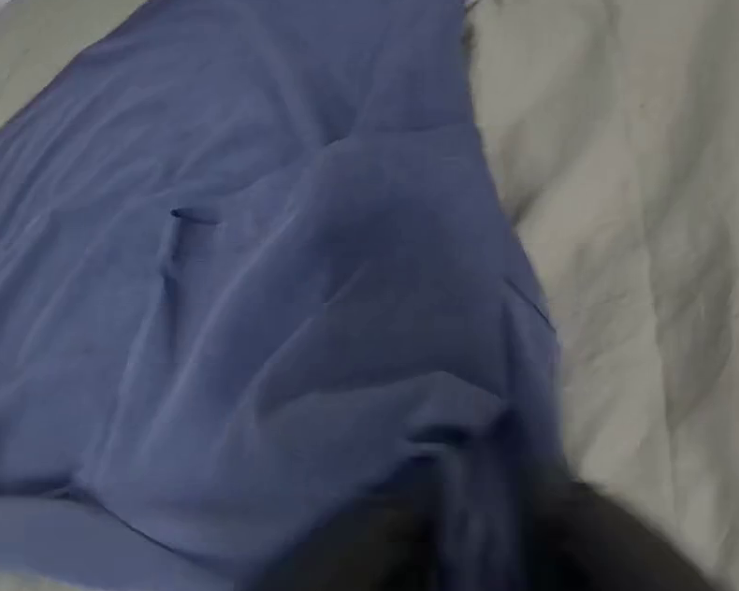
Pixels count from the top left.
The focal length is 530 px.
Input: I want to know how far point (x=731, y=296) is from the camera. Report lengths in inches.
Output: About 6.0 in
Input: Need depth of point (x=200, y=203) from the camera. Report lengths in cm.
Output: About 27.6 cm
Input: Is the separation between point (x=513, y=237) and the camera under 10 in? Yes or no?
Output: Yes
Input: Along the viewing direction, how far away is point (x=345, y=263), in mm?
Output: About 224 mm
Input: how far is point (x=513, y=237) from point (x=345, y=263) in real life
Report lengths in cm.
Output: About 7.1 cm
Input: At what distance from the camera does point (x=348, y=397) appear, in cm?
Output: About 19.4 cm
